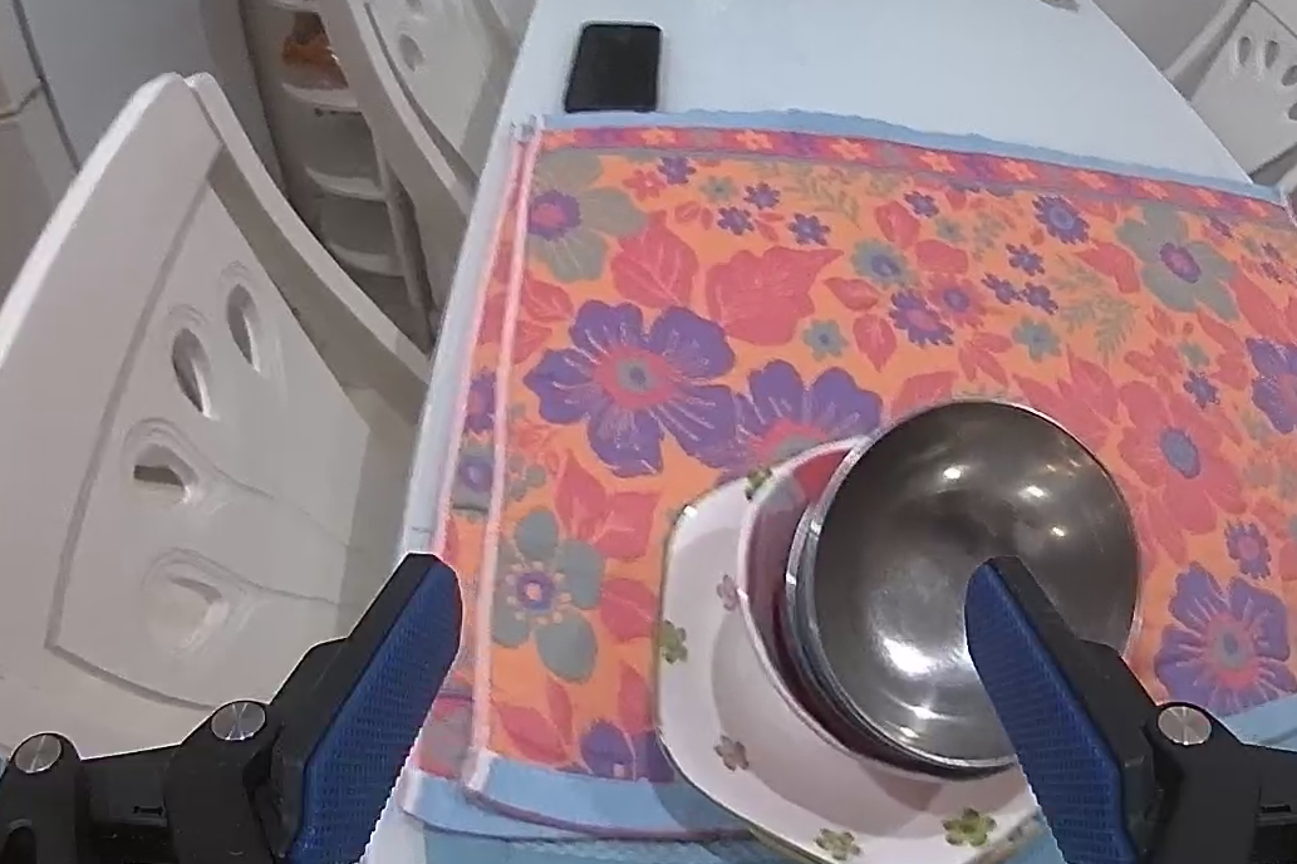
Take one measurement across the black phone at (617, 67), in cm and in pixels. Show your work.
True size ≈ 7.6 cm
Edge pixels: (571, 67), (658, 67)
Apparent size = 658 - 571 = 87 px
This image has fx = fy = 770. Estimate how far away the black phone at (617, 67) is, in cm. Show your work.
Depth = focal length · true size / apparent size = 770 · 7.6 / 87 = 67.3 cm
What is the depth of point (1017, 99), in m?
0.710
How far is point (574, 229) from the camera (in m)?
0.494
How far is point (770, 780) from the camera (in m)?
0.261
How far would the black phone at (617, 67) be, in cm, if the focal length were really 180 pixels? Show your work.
Depth = focal length · true size / apparent size = 180 · 7.6 / 87 = 15.7 cm
